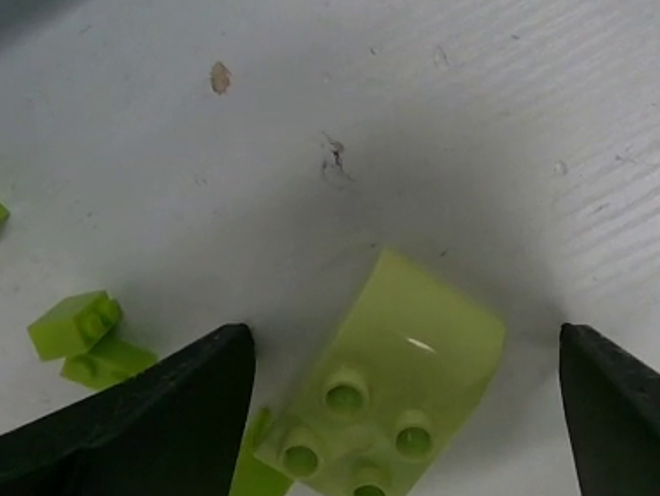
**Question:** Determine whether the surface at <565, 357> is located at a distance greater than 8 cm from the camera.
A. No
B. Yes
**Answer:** B

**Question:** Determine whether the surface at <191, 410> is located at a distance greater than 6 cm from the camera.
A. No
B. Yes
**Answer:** B

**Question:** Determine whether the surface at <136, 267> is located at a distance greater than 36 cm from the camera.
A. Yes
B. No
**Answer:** B

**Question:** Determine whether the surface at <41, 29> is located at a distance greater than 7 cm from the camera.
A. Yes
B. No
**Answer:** A

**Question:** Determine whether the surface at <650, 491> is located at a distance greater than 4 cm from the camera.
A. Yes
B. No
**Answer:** A

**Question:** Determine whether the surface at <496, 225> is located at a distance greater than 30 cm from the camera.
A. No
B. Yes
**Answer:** A

